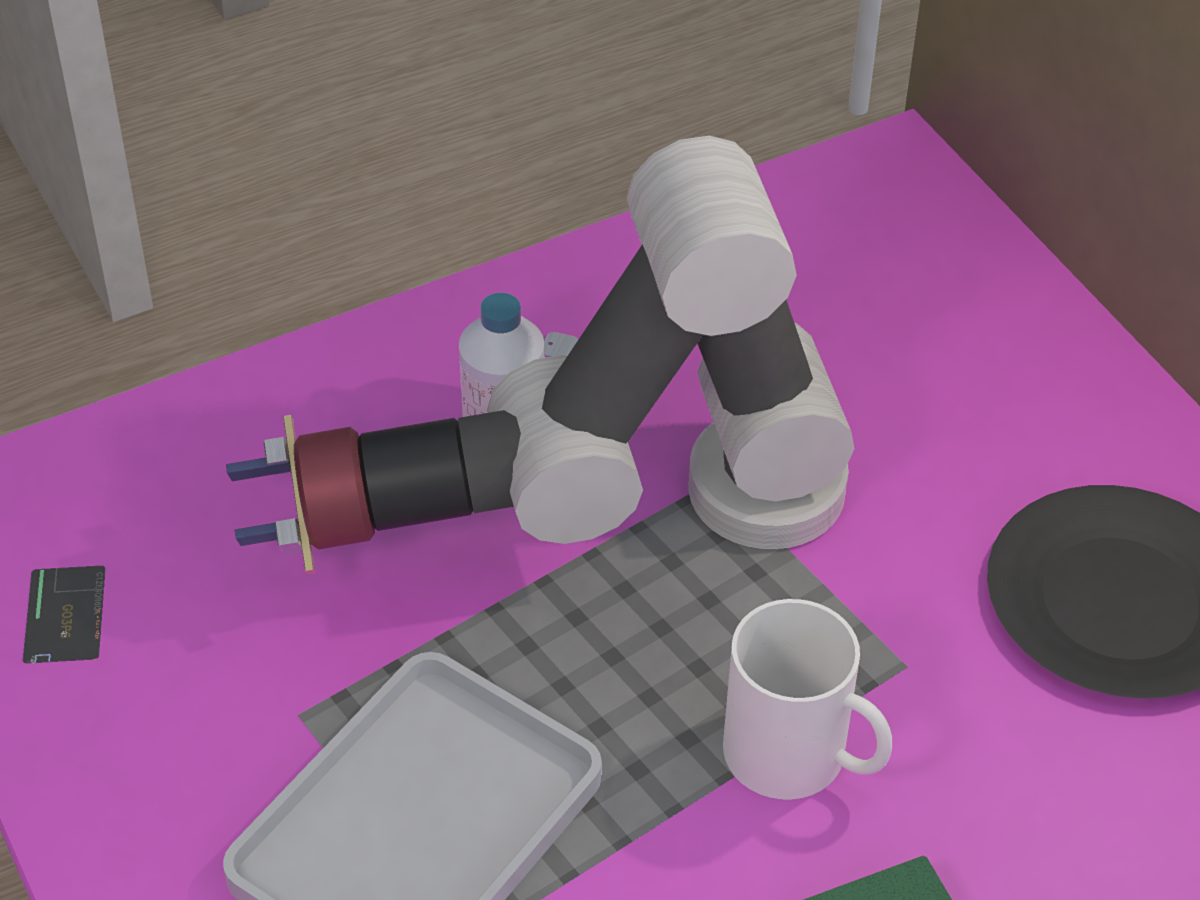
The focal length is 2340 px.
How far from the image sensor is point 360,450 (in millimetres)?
1630

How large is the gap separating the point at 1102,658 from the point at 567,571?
0.392 metres

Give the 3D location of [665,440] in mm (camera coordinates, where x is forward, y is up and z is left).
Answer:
(1818, 7, -51)

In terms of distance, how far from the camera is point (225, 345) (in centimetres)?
299.3

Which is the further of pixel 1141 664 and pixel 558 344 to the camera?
pixel 558 344

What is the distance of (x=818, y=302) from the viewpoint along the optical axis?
6.305 ft

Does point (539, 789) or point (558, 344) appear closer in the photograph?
point (539, 789)

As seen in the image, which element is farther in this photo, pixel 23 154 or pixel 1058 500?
pixel 23 154

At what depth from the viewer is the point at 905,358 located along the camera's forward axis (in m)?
1.880

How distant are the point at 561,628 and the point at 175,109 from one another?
1810 mm

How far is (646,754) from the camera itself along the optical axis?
1.622 m

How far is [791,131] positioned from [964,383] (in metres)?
1.476

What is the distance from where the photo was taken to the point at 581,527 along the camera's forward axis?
5.418ft

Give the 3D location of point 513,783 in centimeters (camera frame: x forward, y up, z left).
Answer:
(160.1, -22.8, 5.9)

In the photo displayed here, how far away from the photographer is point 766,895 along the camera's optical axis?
5.082 ft

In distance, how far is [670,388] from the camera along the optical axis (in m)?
1.855

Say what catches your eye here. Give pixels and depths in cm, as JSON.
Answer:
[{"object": "plate", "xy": [1104, 589], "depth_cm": 172.0}, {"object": "card", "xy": [64, 614], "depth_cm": 169.7}]

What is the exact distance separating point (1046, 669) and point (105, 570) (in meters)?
0.690
